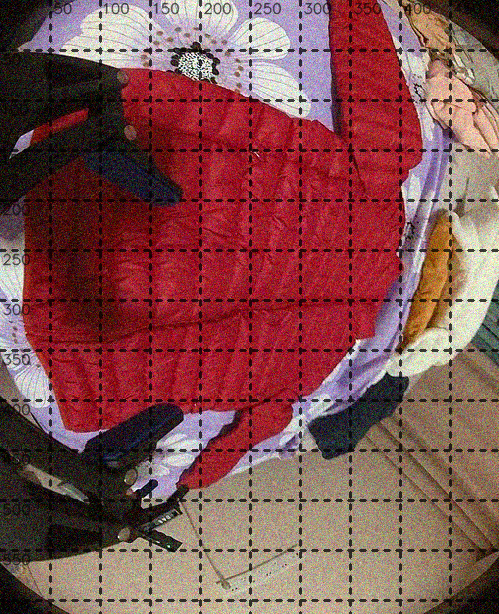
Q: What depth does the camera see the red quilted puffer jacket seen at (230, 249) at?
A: About 21.2 centimetres from the camera.
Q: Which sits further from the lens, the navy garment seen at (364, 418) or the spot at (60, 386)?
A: The navy garment seen at (364, 418), it's more distant.
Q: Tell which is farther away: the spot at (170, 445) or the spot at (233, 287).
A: the spot at (170, 445)
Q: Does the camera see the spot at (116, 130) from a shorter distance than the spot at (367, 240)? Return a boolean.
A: True
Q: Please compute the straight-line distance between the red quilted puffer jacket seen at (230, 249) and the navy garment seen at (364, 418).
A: Somewhere around 60.4 centimetres.
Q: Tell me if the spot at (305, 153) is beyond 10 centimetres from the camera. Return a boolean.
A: True
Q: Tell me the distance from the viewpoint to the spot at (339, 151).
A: Looks like 21.7 centimetres.
